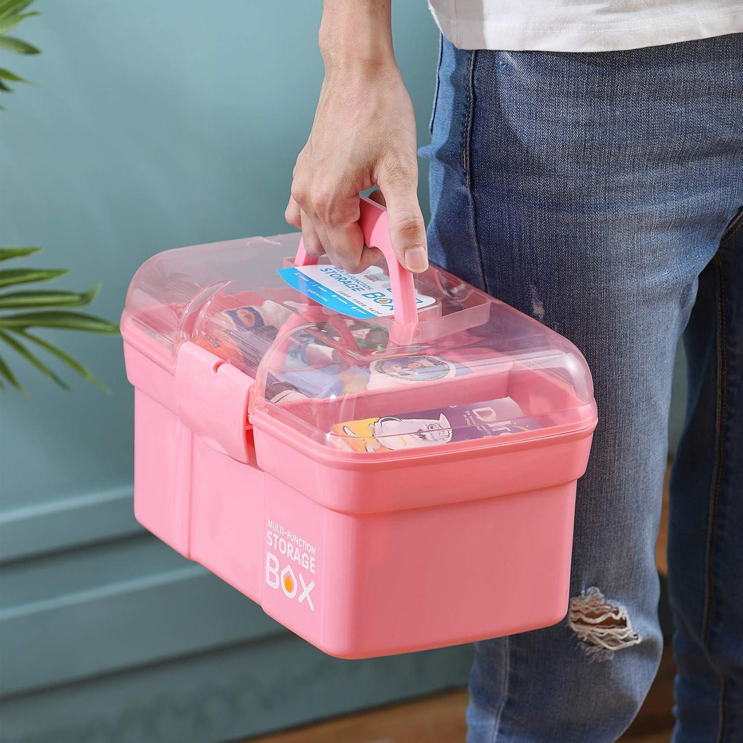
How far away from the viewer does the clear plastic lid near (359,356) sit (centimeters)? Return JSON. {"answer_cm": 83.0}
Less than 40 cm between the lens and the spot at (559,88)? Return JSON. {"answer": false}
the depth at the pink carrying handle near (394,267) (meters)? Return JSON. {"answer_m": 0.830}
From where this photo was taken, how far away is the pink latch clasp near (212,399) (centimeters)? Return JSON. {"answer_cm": 85.0}
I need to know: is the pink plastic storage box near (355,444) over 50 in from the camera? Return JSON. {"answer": false}
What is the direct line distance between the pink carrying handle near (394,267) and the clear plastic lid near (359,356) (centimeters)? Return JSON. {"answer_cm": 5.2}
